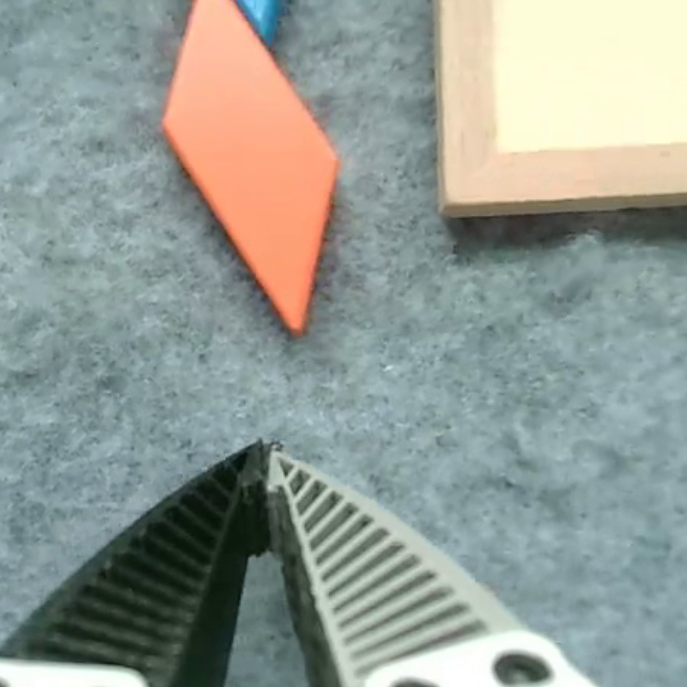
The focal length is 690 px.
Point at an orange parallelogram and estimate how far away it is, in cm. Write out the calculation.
Location: (255, 154)
Edges: (204, 193), (315, 123)
Span in the image = sqrt((315 - 204)^2 + (193 - 123)^2) = 131 px
Real span: about 2.5 cm
Depth = focal length * real span / span in the image = 690 * 2.5 / 131 = 13.2 cm
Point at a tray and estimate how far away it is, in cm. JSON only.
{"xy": [465, 89], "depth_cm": 12.9}
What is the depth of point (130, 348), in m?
0.137
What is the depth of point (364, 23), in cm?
14.1
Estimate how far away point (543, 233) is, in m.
0.134
